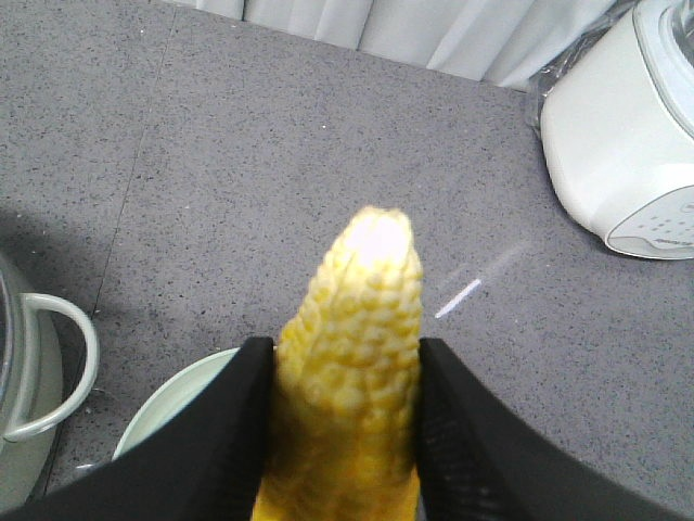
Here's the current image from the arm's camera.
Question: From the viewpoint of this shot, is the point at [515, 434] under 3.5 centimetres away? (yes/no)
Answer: no

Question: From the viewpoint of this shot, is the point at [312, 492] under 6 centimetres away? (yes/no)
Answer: no

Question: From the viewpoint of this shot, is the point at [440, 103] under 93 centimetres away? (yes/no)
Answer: yes

